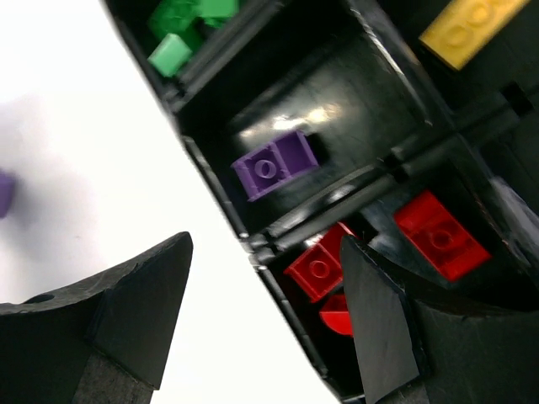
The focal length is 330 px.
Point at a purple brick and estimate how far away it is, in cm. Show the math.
Pixel: (270, 166)
Opposite edges: (242, 181), (309, 147)
Size in the image = sqrt((309 - 242)^2 + (181 - 147)^2) = 75 px
Actual size: about 5.9 cm
Distance = focal length * actual size / size in the image = 330 * 5.9 / 75 = 26.0 cm
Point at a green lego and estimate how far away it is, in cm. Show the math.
Pixel: (173, 52)
Opposite edges: (157, 69), (183, 40)
Size in the image = sqrt((183 - 157)^2 + (69 - 40)^2) = 39 px
Actual size: about 3.3 cm
Distance = focal length * actual size / size in the image = 330 * 3.3 / 39 = 27.9 cm
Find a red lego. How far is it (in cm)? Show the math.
Pixel: (429, 226)
Opposite edges: (408, 204), (471, 270)
Size in the image = sqrt((471 - 408)^2 + (270 - 204)^2) = 91 px
Actual size: about 5.9 cm
Distance = focal length * actual size / size in the image = 330 * 5.9 / 91 = 21.4 cm
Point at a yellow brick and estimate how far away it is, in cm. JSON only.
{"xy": [466, 24], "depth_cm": 21.5}
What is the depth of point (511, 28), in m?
0.213
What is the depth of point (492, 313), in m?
0.064
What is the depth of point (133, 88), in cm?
33.6
